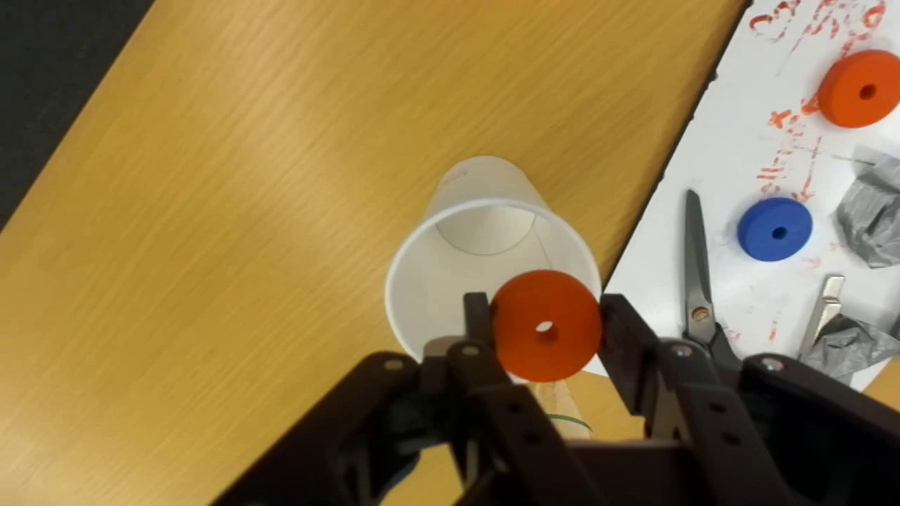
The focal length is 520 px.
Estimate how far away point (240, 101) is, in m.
0.28
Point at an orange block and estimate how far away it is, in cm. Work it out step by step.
Position in the image: (542, 300)
Opposite edges: (539, 270), (554, 381)
Size in pixels = √((554 - 539)² + (381 - 270)²) = 112 px
Actual size ≈ 3.6 cm
Distance from the camera = focal length · actual size / size in pixels = 520 · 3.6 / 112 = 16.7 cm
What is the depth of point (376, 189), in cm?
30.3
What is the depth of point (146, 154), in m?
0.30
